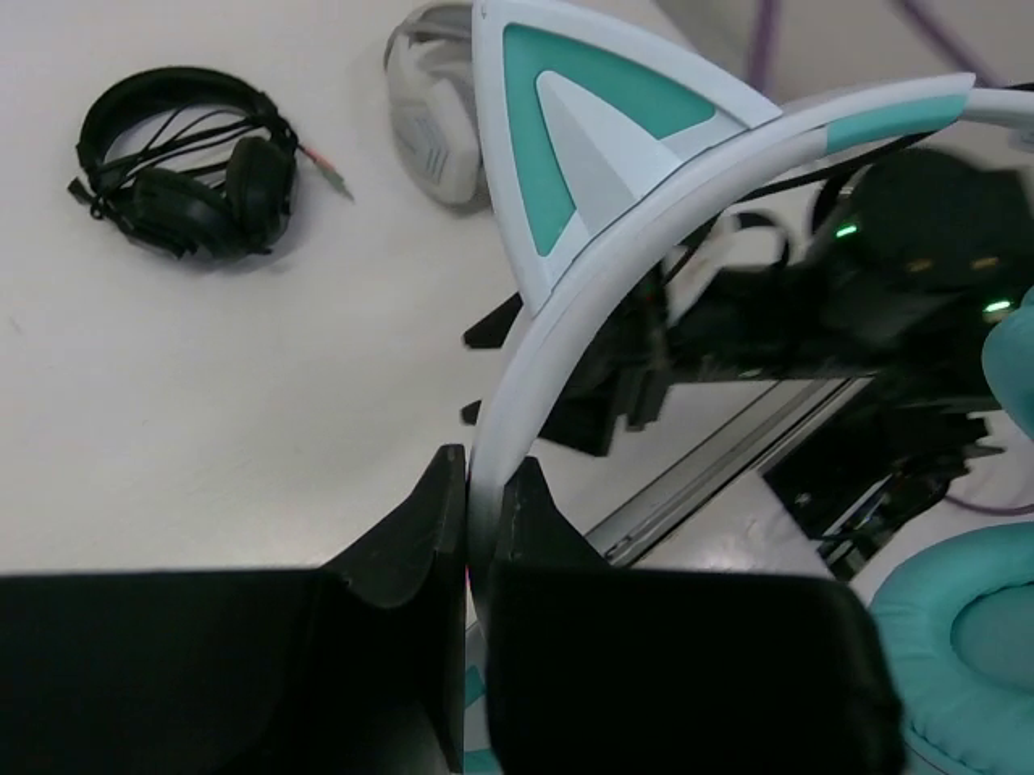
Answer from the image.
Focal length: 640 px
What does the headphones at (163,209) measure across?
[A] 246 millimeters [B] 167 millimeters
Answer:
B
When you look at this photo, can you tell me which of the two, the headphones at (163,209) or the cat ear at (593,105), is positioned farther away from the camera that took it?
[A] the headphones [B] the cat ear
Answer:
A
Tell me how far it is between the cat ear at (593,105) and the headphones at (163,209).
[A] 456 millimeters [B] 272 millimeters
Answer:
A
